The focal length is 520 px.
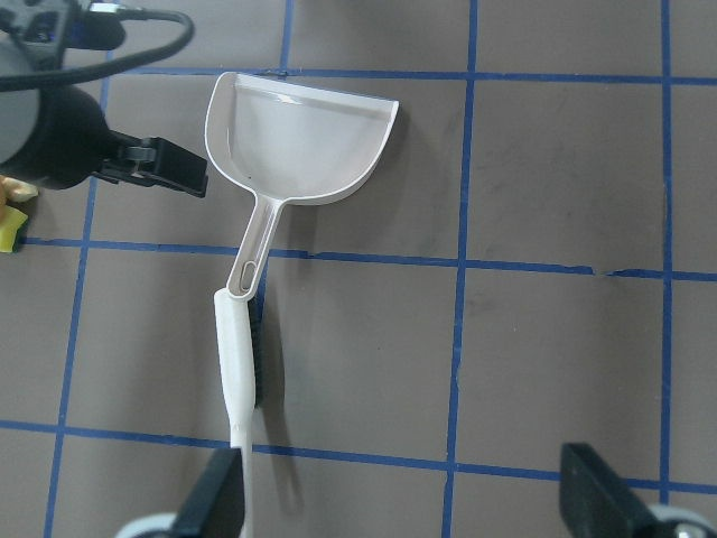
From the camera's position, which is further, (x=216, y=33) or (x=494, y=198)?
(x=216, y=33)

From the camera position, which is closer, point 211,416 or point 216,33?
point 211,416

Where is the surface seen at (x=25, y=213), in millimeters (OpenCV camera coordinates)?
(-447, -74, 691)

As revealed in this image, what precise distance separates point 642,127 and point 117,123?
669 mm

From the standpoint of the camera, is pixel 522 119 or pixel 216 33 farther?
pixel 216 33

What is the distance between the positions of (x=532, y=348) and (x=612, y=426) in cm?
12.3

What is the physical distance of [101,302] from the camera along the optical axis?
66.7 cm

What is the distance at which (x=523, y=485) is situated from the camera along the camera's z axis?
23.33 inches

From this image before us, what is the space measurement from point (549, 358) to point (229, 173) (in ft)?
1.445

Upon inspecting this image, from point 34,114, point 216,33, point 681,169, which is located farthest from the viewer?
point 216,33

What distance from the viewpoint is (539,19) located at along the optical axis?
2.161 feet

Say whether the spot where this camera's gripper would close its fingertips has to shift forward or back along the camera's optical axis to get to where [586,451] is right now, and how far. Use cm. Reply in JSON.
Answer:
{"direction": "back", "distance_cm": 2.1}

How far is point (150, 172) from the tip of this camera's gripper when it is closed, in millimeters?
320

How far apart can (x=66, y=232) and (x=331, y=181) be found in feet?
1.165

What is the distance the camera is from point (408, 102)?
0.662m

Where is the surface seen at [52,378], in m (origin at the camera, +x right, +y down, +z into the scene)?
(-0.393, 0.139, 0.661)

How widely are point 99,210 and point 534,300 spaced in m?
0.564

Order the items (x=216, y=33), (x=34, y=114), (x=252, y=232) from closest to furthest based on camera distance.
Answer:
(x=34, y=114), (x=252, y=232), (x=216, y=33)

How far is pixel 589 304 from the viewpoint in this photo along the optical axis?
610 millimetres

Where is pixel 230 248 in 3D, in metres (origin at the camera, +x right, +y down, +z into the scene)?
(-0.166, -0.026, 0.661)

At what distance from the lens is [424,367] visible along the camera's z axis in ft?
2.033

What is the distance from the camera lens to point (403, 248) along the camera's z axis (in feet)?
2.098

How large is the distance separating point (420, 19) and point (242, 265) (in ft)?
1.291

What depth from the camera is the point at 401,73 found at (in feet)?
2.191

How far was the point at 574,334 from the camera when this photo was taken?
0.608 m

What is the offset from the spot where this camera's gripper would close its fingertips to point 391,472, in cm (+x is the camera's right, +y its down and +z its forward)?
(2.4, 18.0, 44.8)

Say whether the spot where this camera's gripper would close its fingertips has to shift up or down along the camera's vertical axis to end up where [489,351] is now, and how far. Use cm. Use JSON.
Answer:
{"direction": "down", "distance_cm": 3.9}
